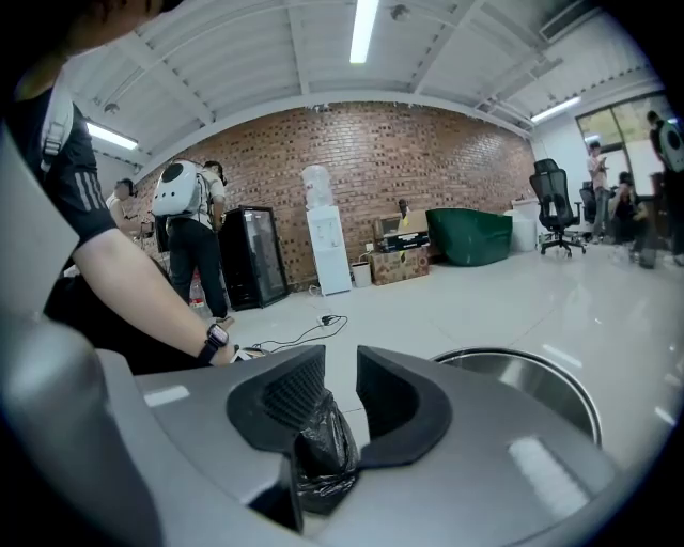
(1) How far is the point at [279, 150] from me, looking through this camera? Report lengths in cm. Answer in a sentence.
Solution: The range from the camera to the point at [279, 150] is 171 cm.
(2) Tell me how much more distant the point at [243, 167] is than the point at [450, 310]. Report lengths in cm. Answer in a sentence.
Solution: The depth of the point at [243, 167] minus the depth of the point at [450, 310] comes out to 87 cm.
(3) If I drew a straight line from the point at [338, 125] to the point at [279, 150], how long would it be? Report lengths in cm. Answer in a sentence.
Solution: Taking depth into account, the point at [338, 125] and the point at [279, 150] are 83 cm apart.
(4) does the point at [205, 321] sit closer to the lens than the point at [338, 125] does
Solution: yep
